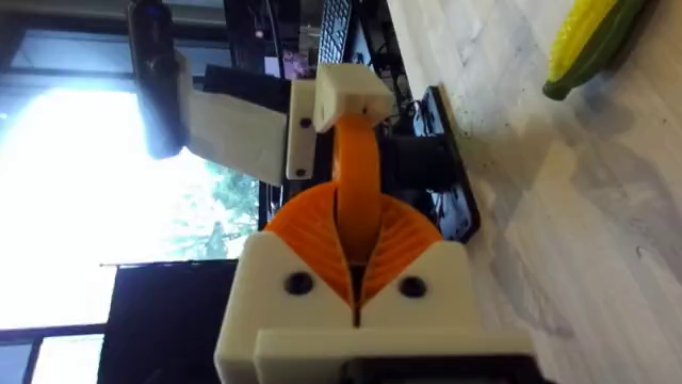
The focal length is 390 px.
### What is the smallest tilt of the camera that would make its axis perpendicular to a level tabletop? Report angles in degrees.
80

